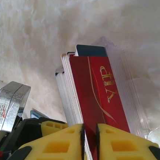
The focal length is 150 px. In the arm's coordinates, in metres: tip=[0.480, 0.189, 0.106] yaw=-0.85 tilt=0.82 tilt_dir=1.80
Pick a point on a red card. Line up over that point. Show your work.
Red card: at (97, 89)
Where the gripper would land: (113, 119)
Offset right in the image ≈ -0.011 m
Offset up in the image ≈ 0.023 m
Image right, in the arm's axes = (cos(yaw), sin(yaw)) = (cos(-0.85), sin(-0.85)) = (0.660, -0.751)
Image up, in the arm's axes = (-sin(yaw), cos(yaw)) = (0.751, 0.660)
Move = offset right · image right + offset up · image up = -0.011 · (0.660, -0.751) + 0.023 · (0.751, 0.660) = (0.010, 0.023) m
Goal = tip + move = (0.480, 0.189) + (0.010, 0.023) = (0.490, 0.212) m
Distance to move = √(0.010² + 0.023²) = 0.025 m
Lined up to begin with (within 0.02 m)? 0.025 ≥ 0.02, so no
